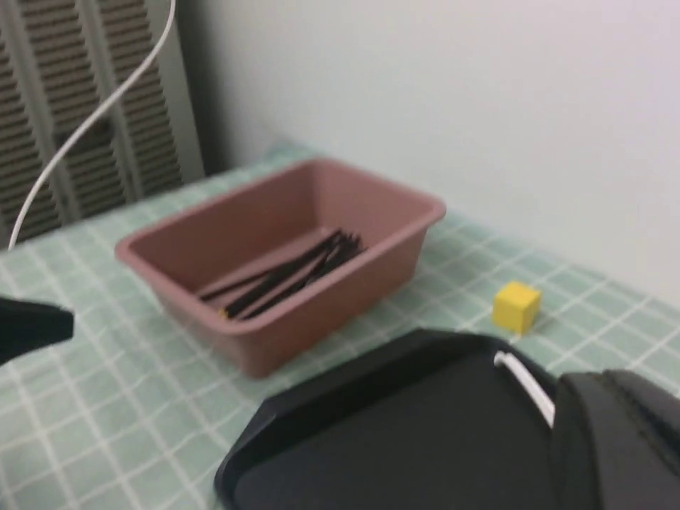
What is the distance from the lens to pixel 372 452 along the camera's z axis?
51.3cm

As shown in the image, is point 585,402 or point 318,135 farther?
point 318,135

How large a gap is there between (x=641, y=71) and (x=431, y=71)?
27.0 cm

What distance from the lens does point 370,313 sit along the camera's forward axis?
2.201 ft

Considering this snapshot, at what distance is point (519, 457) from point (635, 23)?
40.5 cm

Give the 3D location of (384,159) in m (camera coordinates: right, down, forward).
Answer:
(0.066, -0.141, 0.949)

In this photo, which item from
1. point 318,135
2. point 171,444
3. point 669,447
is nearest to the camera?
point 669,447

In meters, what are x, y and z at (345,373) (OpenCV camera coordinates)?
(0.005, 0.102, 0.552)

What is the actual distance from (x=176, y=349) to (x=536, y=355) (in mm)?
348

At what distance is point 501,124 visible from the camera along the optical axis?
0.759 m

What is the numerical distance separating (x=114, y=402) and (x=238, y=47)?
75.3 centimetres

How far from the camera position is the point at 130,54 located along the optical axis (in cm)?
110.2

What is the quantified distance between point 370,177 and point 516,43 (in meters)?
0.215

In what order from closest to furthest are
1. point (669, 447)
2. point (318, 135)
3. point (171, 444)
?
1. point (669, 447)
2. point (171, 444)
3. point (318, 135)

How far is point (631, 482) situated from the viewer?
7.9 cm

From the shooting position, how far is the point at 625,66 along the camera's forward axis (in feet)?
2.038

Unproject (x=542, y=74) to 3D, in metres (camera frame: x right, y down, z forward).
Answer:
(0.216, -0.194, 0.694)

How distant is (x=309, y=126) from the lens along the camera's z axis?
3.505 feet

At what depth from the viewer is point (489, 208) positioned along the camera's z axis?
82.1 cm

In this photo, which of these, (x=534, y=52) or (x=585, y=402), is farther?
(x=534, y=52)

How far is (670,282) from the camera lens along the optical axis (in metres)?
0.666

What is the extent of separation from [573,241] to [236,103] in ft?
2.373

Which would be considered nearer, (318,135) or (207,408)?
(207,408)
